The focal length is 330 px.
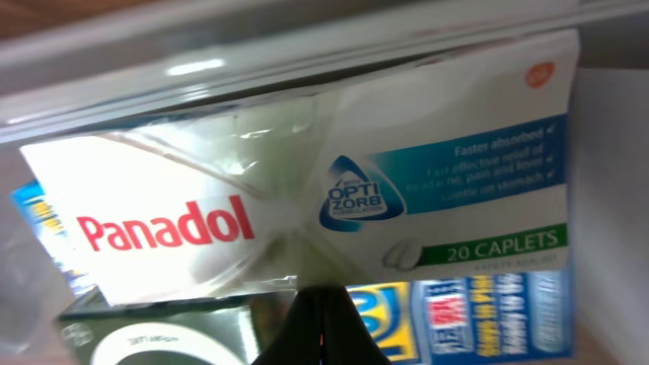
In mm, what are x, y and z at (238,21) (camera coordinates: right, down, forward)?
(-29, -56, 114)

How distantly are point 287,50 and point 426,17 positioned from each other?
0.048 meters

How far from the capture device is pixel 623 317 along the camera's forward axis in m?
0.143

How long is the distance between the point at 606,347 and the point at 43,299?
274 millimetres

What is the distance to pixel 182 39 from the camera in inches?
4.63

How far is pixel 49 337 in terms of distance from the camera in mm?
177

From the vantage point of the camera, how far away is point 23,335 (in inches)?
7.05

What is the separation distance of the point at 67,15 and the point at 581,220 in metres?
0.209

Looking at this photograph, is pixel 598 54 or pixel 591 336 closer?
pixel 598 54

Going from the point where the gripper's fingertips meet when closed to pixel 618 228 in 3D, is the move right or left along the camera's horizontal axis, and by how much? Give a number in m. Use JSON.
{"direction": "right", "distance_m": 0.118}

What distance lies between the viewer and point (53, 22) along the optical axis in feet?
0.391

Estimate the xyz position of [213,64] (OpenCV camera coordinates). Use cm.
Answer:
(-3.9, -4.3, 12.0)

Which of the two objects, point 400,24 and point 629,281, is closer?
point 400,24

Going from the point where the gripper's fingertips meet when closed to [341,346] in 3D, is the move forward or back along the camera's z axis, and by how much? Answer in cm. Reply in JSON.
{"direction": "back", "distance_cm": 3.7}

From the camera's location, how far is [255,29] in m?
0.115

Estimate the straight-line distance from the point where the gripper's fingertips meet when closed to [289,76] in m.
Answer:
0.077

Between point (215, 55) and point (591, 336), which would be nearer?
point (215, 55)

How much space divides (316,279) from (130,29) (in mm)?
110

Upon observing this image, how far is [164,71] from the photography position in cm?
12.2

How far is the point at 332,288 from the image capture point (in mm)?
84

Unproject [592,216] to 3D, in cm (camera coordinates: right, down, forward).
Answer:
(10.7, 1.4, 12.8)

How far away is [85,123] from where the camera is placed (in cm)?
13.1

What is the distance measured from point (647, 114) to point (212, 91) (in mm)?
156

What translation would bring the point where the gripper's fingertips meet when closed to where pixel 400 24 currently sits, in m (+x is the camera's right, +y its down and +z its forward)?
(0.027, -0.087, 0.016)

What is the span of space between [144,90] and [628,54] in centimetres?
17.0
